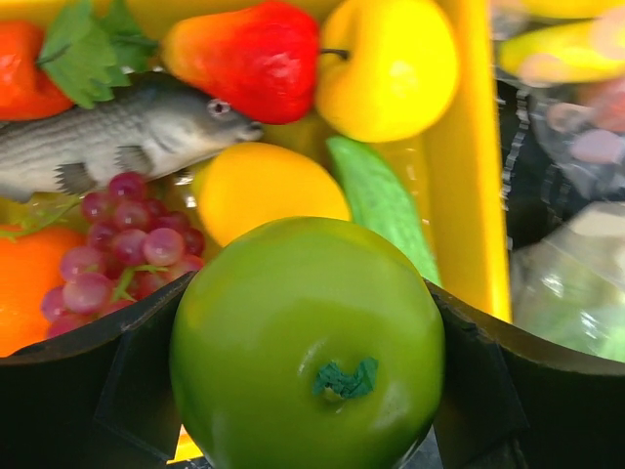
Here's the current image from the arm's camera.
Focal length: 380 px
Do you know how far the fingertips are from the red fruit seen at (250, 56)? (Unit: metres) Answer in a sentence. The separation between the fingertips and the red fruit seen at (250, 56) measures 0.116 meters.
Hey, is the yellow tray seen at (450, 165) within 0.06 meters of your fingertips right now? no
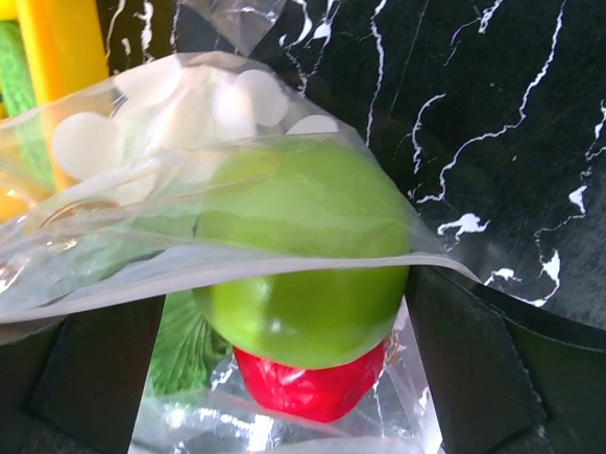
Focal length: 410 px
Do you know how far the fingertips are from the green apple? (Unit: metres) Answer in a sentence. The separation between the fingertips and the green apple measures 0.031 meters.
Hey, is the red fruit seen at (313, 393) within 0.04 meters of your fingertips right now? no
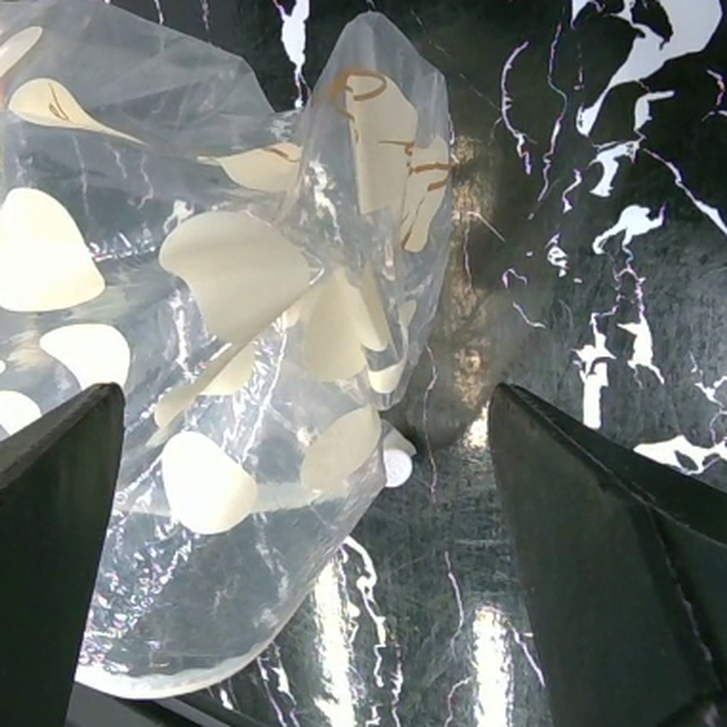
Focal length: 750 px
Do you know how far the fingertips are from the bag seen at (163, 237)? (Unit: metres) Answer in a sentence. The separation between the fingertips and the bag seen at (163, 237) measures 0.045 meters.
